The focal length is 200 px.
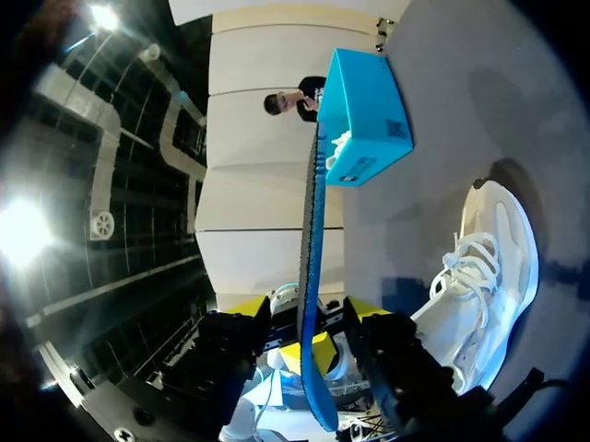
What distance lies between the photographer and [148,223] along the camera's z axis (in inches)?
148.69

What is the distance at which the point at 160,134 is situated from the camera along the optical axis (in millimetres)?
3624

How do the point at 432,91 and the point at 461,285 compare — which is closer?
the point at 461,285

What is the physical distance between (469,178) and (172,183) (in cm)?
607.5

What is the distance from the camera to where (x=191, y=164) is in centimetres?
506.5

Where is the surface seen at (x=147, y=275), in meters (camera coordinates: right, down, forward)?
(-4.202, 1.287, 3.672)

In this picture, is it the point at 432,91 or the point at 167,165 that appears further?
the point at 167,165

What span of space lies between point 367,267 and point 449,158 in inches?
17.93

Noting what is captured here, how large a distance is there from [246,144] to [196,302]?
20.194ft

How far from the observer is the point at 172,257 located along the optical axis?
4.696 m

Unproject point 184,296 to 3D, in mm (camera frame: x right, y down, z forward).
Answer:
(-3983, 2286, 5093)

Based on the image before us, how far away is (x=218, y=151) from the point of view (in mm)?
1715

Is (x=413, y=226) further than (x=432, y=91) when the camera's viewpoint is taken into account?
Yes

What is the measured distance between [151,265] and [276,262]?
4461 millimetres

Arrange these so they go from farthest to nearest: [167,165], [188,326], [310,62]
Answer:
[188,326] > [167,165] > [310,62]

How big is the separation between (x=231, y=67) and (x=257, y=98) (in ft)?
1.579

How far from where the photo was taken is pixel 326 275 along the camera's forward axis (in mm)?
1854

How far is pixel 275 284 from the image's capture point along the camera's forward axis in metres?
1.895

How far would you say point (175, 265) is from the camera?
4799 millimetres

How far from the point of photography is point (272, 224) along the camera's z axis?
1620 mm

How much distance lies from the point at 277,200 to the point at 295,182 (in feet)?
0.777

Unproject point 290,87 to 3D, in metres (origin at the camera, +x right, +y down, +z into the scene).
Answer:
(-0.165, -1.386, 1.556)

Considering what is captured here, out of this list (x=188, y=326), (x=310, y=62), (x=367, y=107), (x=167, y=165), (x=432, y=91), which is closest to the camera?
(x=432, y=91)
